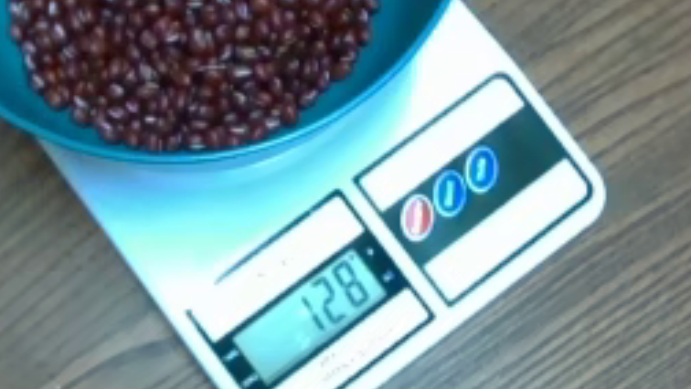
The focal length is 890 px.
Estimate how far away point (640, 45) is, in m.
0.340
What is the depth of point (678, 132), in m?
0.332
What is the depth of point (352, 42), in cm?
29.1
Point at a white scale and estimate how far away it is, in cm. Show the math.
Position in the image: (319, 253)
Edge pixels: (160, 306), (505, 53)
Apparent size = sqrt((505 - 160)^2 + (306 - 53)^2) = 428 px
Real size: about 15.1 cm
Distance = focal length * real size / apparent size = 890 * 15.1 / 428 = 31.4 cm
